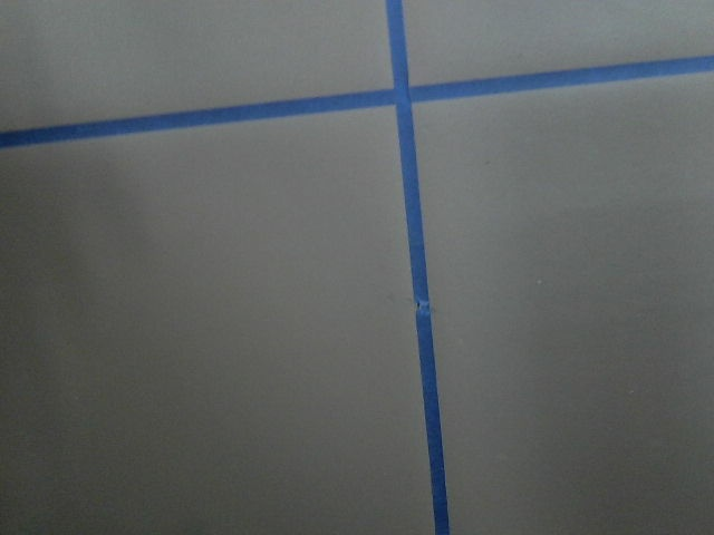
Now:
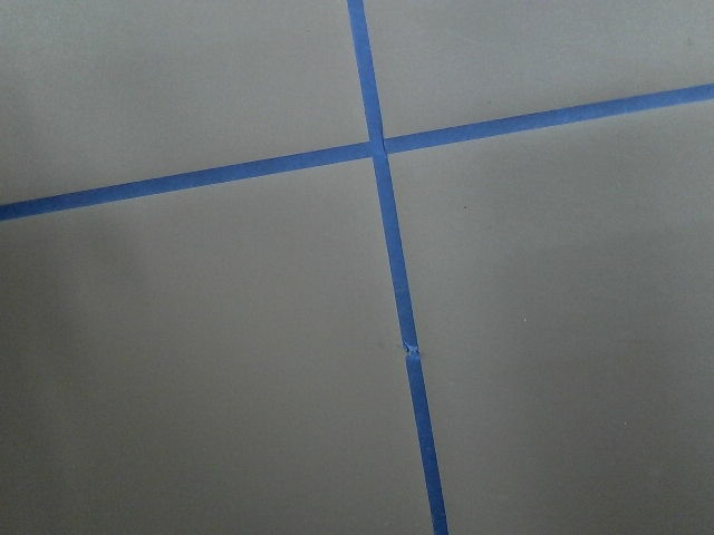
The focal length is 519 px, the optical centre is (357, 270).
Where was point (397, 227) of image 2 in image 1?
[416, 180]
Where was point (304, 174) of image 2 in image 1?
[324, 118]
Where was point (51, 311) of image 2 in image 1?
[60, 244]
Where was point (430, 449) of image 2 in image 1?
[433, 405]
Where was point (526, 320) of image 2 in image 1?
[539, 282]
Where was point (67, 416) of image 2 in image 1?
[73, 350]
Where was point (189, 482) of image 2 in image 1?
[191, 422]
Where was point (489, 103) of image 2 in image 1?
[520, 55]
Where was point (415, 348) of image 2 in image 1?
[426, 303]
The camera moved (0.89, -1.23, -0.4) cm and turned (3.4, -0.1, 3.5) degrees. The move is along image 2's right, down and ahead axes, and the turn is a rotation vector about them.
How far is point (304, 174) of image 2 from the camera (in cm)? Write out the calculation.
Match in image 1: (324, 118)
Lens distortion: small
Corrected for the turn = (324, 118) rotated by (-3.4, 0.1, -3.5) degrees = (317, 153)
Shift in y = 153 - 174 = -21 px
Pixels from centre = 153 - 270 = -117 px
Depth = (focal length * move down - pixels from centre * move ahead) / shift = (519 * (-1.23) - (-117) * (-0.4)) / (-21) = (-638.37 - 46.8) / (-21) = -685.17 / (-21) = 32.6 cm
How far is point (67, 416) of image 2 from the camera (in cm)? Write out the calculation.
Match in image 1: (73, 350)
Lens distortion: small
Corrected for the turn = (73, 350) rotated by (-3.4, 0.1, -3.5) degrees = (77, 399)
Shift in y = 399 - 416 = -17 px
Pixels from centre = 399 - 270 = 129 px
Depth = (focal length * move down - pixels from centre * move ahead) / shift = (519 * (-1.23) - 129 * (-0.4)) / (-17) = (-638.37 - (-51.6)) / (-17) = -586.77 / (-17) = 34.5 cm
